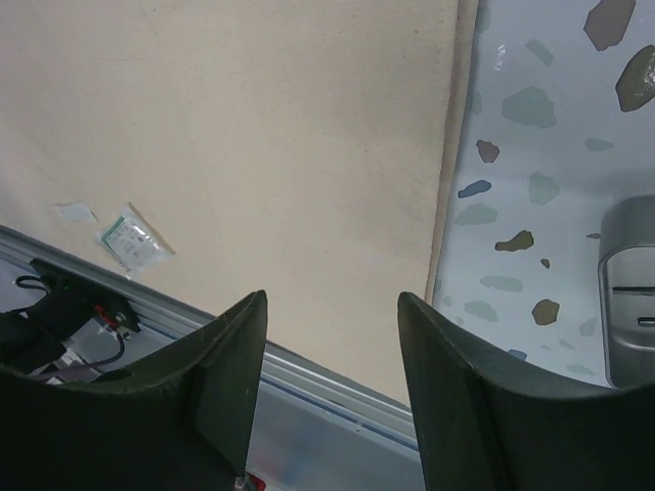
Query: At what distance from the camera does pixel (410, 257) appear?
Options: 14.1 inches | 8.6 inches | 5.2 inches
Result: 8.6 inches
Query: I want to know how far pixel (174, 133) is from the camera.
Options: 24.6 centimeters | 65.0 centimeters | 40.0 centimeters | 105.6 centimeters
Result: 24.6 centimeters
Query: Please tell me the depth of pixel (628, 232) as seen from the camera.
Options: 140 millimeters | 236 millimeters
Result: 140 millimeters
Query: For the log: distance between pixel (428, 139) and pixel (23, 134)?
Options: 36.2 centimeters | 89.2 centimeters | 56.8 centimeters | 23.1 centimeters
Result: 36.2 centimeters
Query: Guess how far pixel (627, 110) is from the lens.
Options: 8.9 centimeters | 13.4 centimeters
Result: 13.4 centimeters
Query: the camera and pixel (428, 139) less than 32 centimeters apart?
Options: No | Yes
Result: Yes
